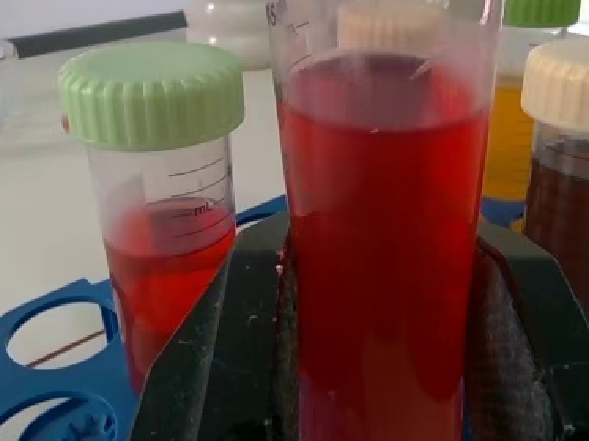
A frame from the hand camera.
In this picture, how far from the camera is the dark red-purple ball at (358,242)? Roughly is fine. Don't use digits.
can't see any dark red-purple ball
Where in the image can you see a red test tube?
(388,279)
